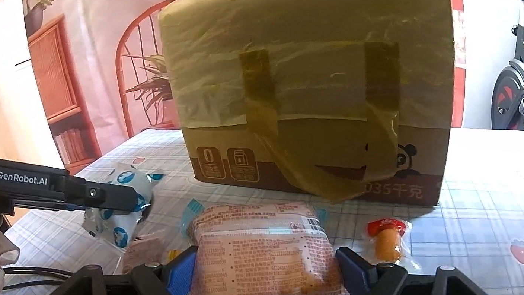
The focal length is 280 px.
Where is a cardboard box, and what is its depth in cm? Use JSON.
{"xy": [307, 92], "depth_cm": 22.7}
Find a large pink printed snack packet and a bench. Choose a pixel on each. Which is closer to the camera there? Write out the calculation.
Large pink printed snack packet: at (267, 259), depth ≈ 12.0 cm
Bench: at (494, 218), depth ≈ 20.0 cm
Compare the depths: 12.0 < 20.0
Closer: large pink printed snack packet
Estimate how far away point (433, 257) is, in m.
0.186
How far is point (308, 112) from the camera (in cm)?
23.7
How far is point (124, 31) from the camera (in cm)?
54.3
